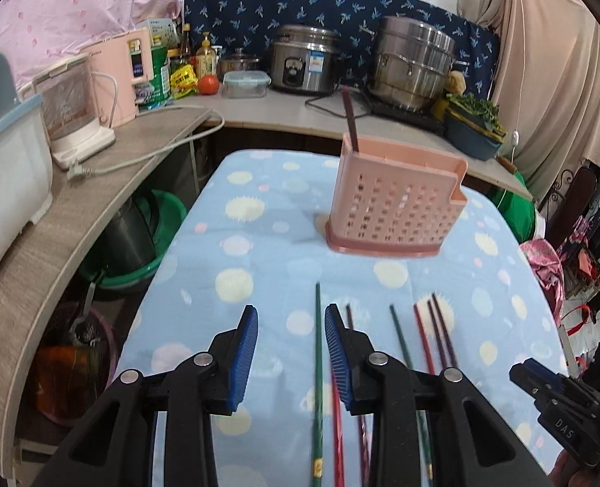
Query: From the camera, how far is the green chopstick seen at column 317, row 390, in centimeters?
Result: About 21.9 centimeters
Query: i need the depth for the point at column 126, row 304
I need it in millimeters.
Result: About 512 millimeters
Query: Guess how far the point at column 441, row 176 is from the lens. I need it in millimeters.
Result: About 254 millimeters
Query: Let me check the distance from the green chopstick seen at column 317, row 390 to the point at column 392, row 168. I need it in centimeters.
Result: About 24.0 centimeters
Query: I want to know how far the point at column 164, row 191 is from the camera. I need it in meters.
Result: About 0.652 meters
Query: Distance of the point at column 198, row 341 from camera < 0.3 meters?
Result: Yes
